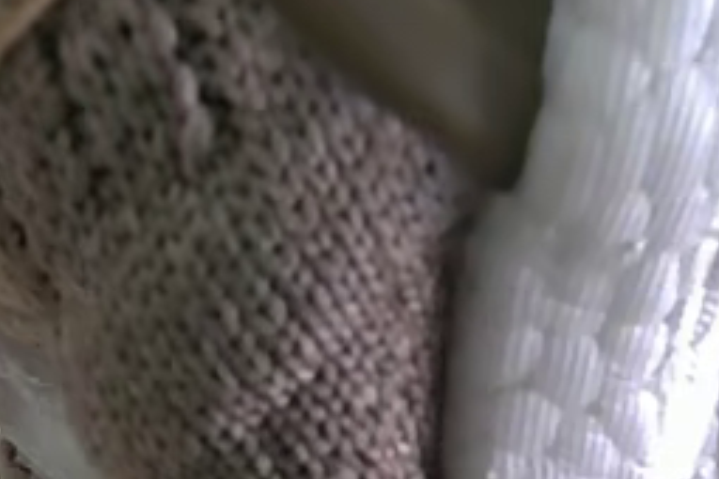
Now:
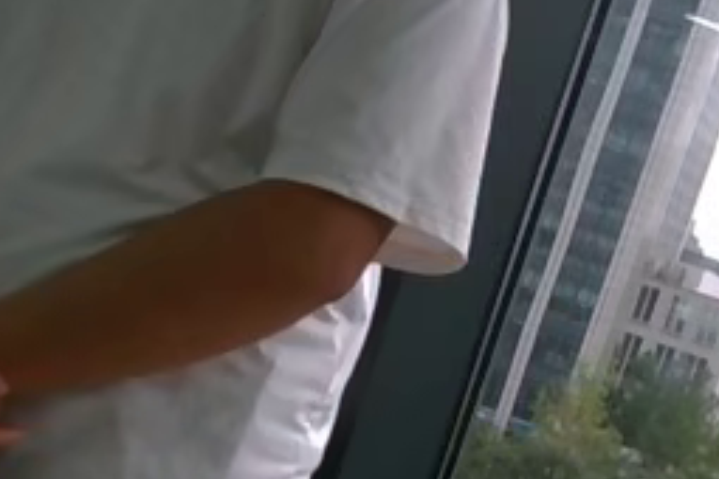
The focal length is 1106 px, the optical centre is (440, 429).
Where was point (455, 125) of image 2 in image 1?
out of view
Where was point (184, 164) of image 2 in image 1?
out of view
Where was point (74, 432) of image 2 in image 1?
out of view
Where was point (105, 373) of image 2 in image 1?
out of view
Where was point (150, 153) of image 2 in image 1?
out of view
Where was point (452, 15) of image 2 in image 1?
out of view
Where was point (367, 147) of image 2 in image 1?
out of view
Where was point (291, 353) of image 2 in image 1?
out of view
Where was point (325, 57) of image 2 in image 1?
out of view
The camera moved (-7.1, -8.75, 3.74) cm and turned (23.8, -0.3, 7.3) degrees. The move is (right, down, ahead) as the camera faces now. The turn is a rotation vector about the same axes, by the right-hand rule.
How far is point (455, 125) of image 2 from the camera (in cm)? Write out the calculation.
In image 1: out of view, so can't triangulate
Estimated depth: about 76.5 cm
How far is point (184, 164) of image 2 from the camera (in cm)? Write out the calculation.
In image 1: out of view, so can't triangulate
Estimated depth: about 77.5 cm
